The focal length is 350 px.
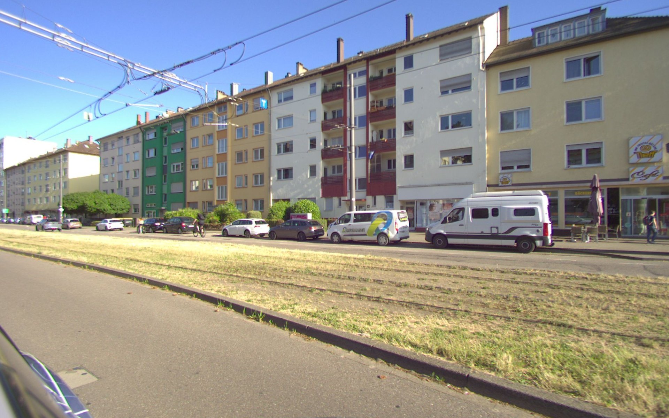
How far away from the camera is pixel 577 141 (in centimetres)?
2286

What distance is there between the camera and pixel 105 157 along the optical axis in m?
63.3

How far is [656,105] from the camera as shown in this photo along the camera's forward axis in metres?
20.6

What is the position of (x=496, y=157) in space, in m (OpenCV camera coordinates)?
(12.29, -3.57, 25.61)

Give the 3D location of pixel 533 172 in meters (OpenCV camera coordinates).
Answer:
(14.24, -2.36, 24.17)

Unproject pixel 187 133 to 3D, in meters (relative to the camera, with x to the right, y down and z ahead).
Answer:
(-19.57, -9.97, 48.10)

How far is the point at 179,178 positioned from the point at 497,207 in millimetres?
44101

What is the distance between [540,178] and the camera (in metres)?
23.9

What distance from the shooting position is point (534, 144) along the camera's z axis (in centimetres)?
2419

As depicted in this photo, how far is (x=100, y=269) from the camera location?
872cm

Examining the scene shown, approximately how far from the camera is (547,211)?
1534 centimetres

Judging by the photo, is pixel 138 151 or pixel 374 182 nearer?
pixel 374 182

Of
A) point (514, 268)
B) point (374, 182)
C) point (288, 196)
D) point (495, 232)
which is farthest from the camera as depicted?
point (288, 196)

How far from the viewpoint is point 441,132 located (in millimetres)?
27455

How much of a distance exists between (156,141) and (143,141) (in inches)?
151

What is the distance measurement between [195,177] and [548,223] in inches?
1664

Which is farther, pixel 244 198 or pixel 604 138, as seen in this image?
pixel 244 198

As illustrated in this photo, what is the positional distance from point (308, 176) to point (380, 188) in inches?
326

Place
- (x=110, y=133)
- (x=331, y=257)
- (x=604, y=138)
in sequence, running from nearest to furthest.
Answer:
(x=331, y=257) → (x=604, y=138) → (x=110, y=133)

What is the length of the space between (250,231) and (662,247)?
76.7ft

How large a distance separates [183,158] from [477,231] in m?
42.7

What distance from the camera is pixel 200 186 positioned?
152ft
